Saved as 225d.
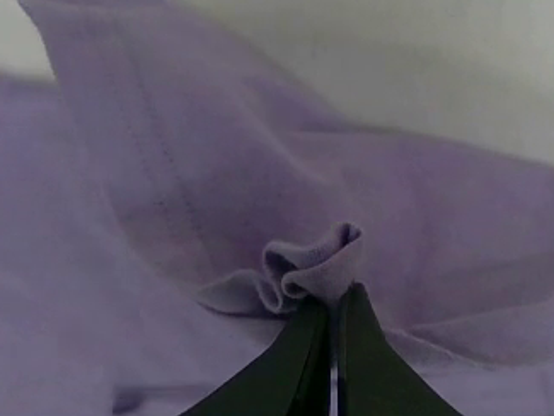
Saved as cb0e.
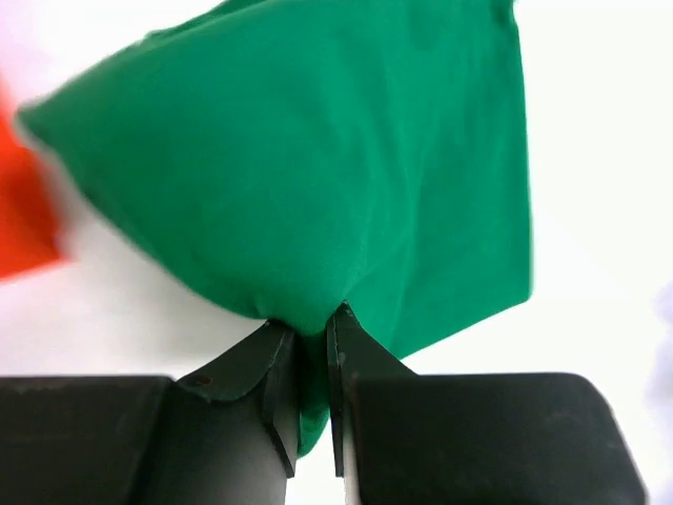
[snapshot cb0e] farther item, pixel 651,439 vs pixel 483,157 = Pixel 651,439.
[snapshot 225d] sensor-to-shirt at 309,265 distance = 15.5 centimetres.
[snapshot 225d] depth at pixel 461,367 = 22.7 centimetres.
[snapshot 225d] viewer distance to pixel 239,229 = 22.2 centimetres.
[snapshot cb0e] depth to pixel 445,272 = 24.4 centimetres.
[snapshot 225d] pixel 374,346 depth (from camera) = 10.5 centimetres.
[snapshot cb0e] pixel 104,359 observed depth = 22.8 centimetres.
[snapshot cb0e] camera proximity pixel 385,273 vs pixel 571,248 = Pixel 385,273.
